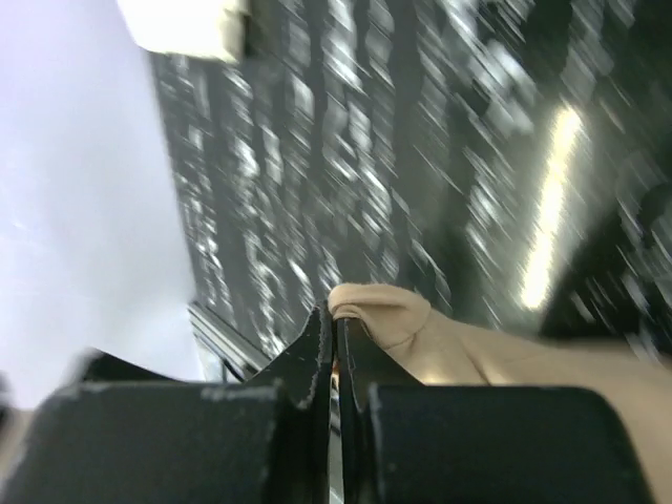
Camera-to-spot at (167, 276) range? About 74.0 cm.
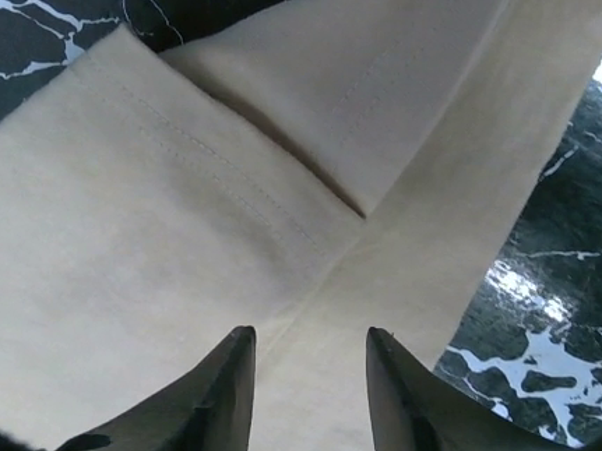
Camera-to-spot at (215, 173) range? About 16.6 cm.
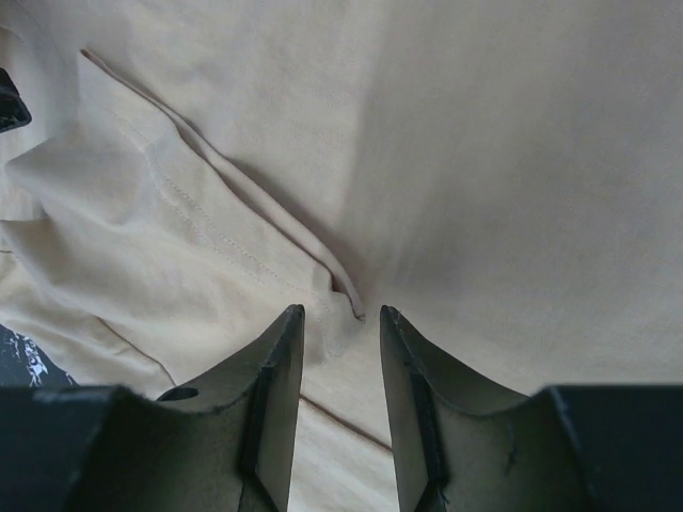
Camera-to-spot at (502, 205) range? About 13.4 cm.
